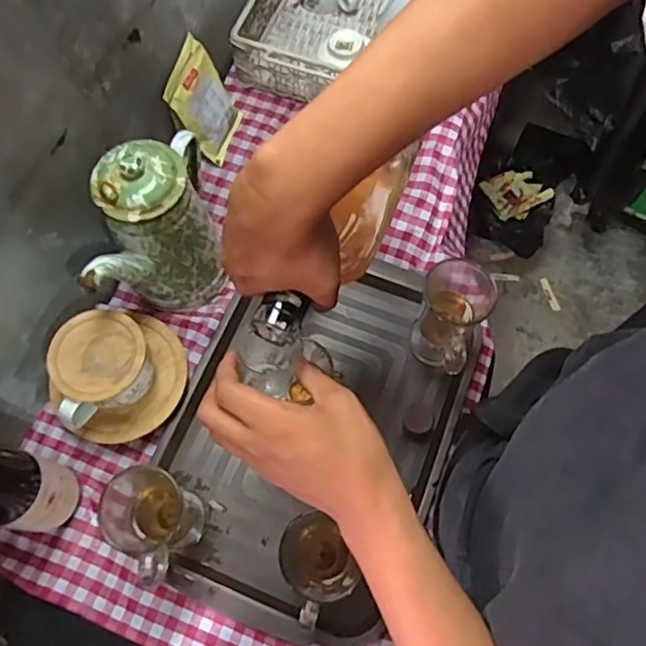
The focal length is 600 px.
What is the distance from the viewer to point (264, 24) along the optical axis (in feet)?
2.785

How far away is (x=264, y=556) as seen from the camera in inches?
25.31

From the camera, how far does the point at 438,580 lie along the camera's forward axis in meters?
0.364

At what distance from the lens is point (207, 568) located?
635mm

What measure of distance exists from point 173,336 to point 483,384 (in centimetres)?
37.4

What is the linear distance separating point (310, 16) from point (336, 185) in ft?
2.114

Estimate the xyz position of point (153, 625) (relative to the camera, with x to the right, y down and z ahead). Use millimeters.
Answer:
(-175, 314, 621)

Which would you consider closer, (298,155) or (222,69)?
(298,155)

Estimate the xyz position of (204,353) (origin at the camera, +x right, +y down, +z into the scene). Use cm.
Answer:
(-14.3, 3.7, 72.2)

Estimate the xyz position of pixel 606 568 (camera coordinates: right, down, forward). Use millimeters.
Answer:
(130, 113, 275)

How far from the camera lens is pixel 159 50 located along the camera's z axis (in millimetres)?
684

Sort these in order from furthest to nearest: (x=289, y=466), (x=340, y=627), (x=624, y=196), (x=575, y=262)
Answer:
(x=575, y=262)
(x=624, y=196)
(x=340, y=627)
(x=289, y=466)

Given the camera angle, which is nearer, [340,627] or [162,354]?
[340,627]

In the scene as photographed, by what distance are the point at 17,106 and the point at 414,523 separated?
0.461m

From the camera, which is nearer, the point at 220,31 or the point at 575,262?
the point at 220,31

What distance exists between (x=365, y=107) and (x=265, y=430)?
0.665 ft

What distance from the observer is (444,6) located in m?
0.298

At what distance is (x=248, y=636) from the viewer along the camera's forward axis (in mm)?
616

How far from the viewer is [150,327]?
0.703 m

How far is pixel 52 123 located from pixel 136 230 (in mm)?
122

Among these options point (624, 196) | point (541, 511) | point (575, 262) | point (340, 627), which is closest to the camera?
point (541, 511)

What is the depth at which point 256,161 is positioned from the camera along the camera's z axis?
0.349 metres

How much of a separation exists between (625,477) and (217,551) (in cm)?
47.5
